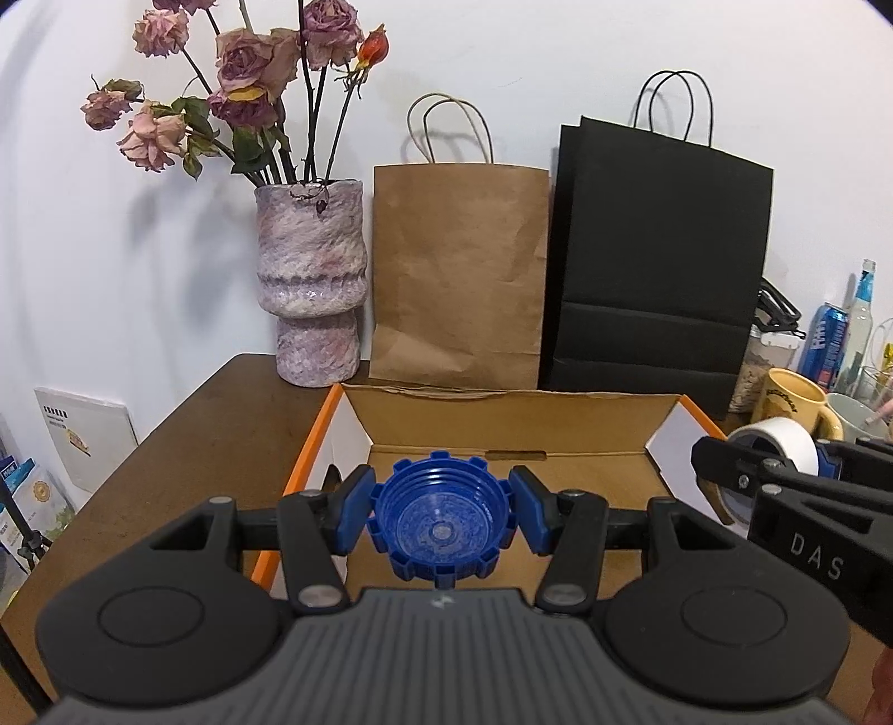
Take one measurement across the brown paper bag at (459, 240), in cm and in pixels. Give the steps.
True size ≈ 20.6 cm
Endpoints: (373, 237), (546, 244)
Size in the image = √((546 − 373)² + (244 − 237)²) = 173 px
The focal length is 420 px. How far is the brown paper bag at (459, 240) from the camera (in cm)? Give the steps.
Depth = focal length × true size ÷ size in the image = 420 × 20.6 ÷ 173 = 50.0 cm
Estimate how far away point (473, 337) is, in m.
0.488
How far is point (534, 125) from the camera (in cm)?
44.4
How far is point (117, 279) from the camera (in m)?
0.569
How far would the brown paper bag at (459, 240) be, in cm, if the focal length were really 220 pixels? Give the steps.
Depth = focal length × true size ÷ size in the image = 220 × 20.6 ÷ 173 = 26.2 cm
